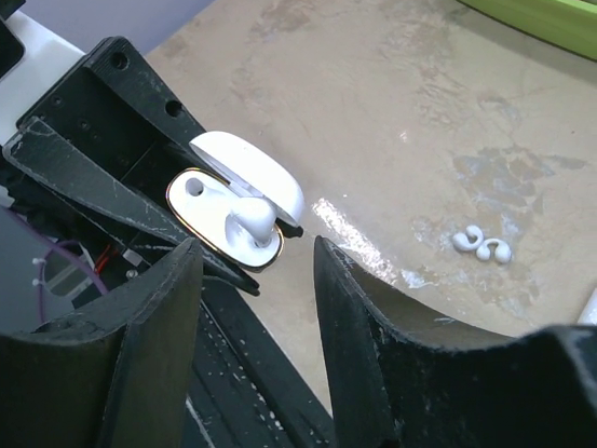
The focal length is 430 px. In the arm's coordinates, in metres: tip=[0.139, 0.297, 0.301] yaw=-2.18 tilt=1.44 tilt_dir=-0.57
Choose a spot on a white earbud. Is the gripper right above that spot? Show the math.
White earbud: at (255, 215)
Going straight down, the gripper lands at: (268, 261)
Error right in the picture ~ 0.001 m
Error up in the picture ~ 0.011 m
Picture right, in the arm's axes = (cos(yaw), sin(yaw)) = (cos(-2.18), sin(-2.18)) = (-0.572, -0.820)
Picture up, in the arm's axes = (-sin(yaw), cos(yaw)) = (0.820, -0.572)
Move = error right * picture right + error up * picture up = 0.001 * (-0.572, -0.820) + 0.011 * (0.820, -0.572) = (0.008, -0.007) m
Target = tip + move = (0.139, 0.297) + (0.008, -0.007) = (0.147, 0.290) m
Length of the move = sqrt(0.008**2 + (-0.007)**2) = 0.011 m
Lined up (within 0.02 m)? 0.011 < 0.02, so yes
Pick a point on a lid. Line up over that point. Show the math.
Lid: at (253, 173)
Going straight down, the gripper lands at: (268, 261)
Error right in the picture ~ 0.002 m
Error up in the picture ~ 0.026 m
Picture right, in the arm's axes = (cos(yaw), sin(yaw)) = (cos(-2.18), sin(-2.18)) = (-0.572, -0.820)
Picture up, in the arm's axes = (-sin(yaw), cos(yaw)) = (0.820, -0.572)
Move = error right * picture right + error up * picture up = 0.002 * (-0.572, -0.820) + 0.026 * (0.820, -0.572) = (0.020, -0.017) m
Target = tip + move = (0.139, 0.297) + (0.020, -0.017) = (0.159, 0.280) m
Length of the move = sqrt(0.020**2 + (-0.017)**2) = 0.026 m
Lined up before moving (within 0.02 m)? 0.026 >= 0.02, so no
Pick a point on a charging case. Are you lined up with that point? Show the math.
Charging case: at (202, 197)
Going straight down, the gripper lands at: (268, 261)
Error right in the picture ~ -0.023 m
Error up in the picture ~ 0.026 m
Picture right, in the arm's axes = (cos(yaw), sin(yaw)) = (cos(-2.18), sin(-2.18)) = (-0.572, -0.820)
Picture up, in the arm's axes = (-sin(yaw), cos(yaw)) = (0.820, -0.572)
Move = error right * picture right + error up * picture up = -0.023 * (-0.572, -0.820) + 0.026 * (0.820, -0.572) = (0.034, 0.004) m
Target = tip + move = (0.139, 0.297) + (0.034, 0.004) = (0.173, 0.301) m
Length of the move = sqrt(0.034**2 + 0.004**2) = 0.034 m
Lined up (within 0.02 m)? 0.034 >= 0.02, so no
